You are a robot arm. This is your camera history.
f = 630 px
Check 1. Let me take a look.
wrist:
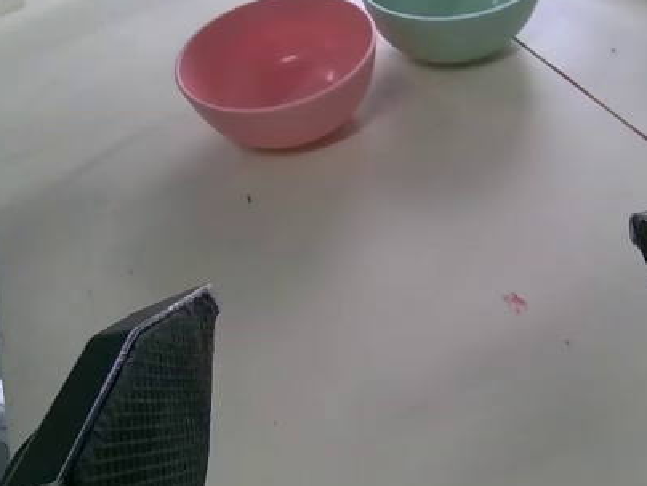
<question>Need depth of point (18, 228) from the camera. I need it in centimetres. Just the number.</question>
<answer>42.4</answer>
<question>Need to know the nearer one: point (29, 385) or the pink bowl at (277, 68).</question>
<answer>point (29, 385)</answer>
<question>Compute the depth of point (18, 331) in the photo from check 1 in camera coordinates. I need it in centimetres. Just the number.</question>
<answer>36.8</answer>
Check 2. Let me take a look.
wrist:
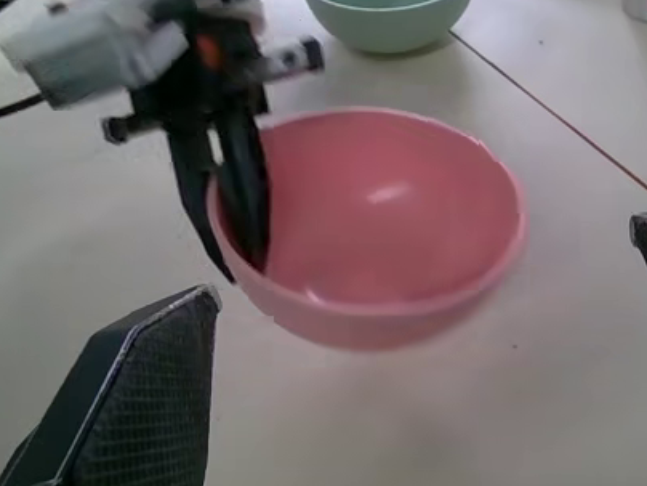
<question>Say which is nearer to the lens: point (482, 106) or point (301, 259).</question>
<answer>point (301, 259)</answer>
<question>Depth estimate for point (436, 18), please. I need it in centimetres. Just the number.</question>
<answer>42.2</answer>
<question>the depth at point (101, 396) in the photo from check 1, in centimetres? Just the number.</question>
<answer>7.0</answer>
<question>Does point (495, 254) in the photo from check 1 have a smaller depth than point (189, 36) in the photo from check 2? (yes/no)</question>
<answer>no</answer>
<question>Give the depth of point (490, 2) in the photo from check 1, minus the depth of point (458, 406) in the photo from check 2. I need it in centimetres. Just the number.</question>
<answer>19.6</answer>
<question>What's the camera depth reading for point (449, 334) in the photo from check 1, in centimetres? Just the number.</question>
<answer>29.3</answer>
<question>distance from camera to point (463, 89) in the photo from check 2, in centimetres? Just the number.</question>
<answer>42.4</answer>
